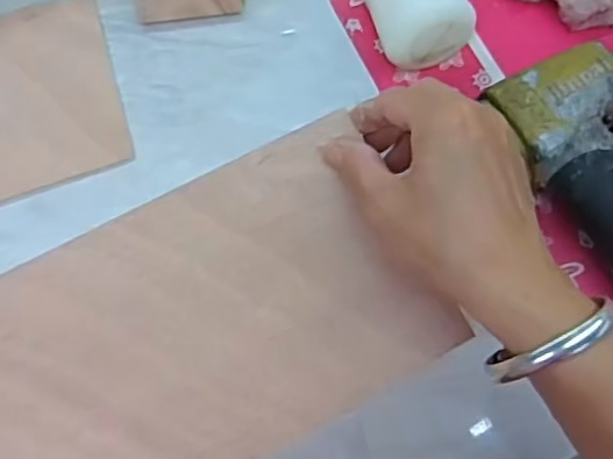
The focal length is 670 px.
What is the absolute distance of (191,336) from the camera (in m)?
0.352

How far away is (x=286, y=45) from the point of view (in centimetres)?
46.5

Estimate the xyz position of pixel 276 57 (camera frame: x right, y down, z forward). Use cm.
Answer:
(-2.0, -12.4, 46.5)

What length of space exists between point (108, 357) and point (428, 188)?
0.597 feet

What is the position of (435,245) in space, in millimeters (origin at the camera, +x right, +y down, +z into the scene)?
(57, 5, 294)

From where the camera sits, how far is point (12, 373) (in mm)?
355

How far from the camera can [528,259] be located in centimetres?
29.2

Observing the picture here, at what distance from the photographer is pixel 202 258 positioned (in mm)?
359

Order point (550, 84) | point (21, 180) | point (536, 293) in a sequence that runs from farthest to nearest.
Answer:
point (21, 180) > point (550, 84) > point (536, 293)

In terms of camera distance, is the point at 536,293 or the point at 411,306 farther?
the point at 411,306

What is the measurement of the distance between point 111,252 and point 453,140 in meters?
0.189

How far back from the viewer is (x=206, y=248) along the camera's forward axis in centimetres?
35.9

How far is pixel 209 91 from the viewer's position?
465mm

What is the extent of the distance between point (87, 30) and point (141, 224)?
0.195 meters

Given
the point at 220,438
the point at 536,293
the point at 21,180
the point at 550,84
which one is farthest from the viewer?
the point at 21,180

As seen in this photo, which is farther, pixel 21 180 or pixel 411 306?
pixel 21 180

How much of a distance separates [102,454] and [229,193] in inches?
5.45

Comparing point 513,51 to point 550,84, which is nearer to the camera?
point 550,84

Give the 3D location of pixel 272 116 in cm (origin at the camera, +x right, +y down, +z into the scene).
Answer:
(-2.2, -7.9, 45.5)

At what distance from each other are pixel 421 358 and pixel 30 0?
1.245 feet

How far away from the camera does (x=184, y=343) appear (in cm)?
35.1

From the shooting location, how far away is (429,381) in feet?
1.340

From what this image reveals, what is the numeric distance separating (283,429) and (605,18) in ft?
1.167
